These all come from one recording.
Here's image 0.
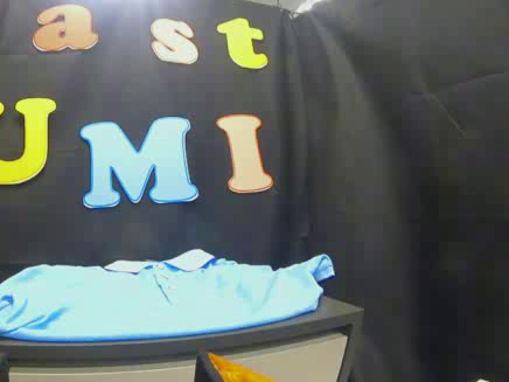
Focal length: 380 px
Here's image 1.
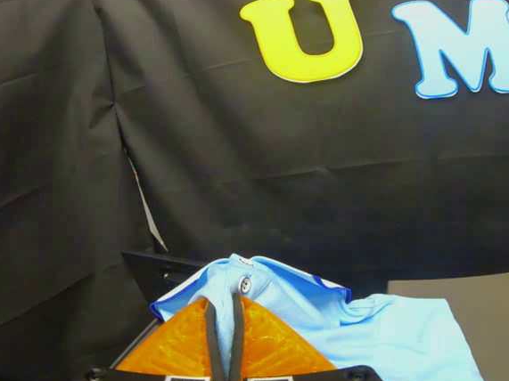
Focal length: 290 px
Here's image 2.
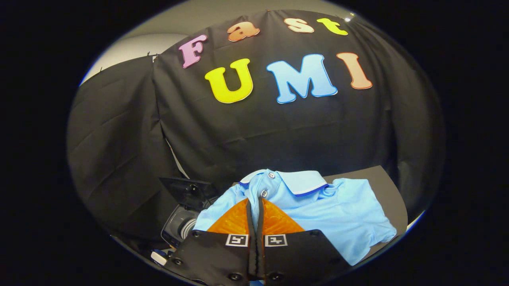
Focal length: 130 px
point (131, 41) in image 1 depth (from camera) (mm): 776
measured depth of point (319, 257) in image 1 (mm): 955
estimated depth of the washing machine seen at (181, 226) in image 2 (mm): 452
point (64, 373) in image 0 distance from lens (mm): 274
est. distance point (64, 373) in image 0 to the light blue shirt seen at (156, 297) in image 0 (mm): 165
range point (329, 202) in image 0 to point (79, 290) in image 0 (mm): 948
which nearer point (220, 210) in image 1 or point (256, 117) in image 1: point (256, 117) in image 1
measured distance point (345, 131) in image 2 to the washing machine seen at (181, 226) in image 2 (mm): 1112
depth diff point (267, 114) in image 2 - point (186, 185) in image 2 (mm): 370
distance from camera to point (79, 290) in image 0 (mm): 400
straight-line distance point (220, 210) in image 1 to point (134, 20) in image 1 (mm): 812
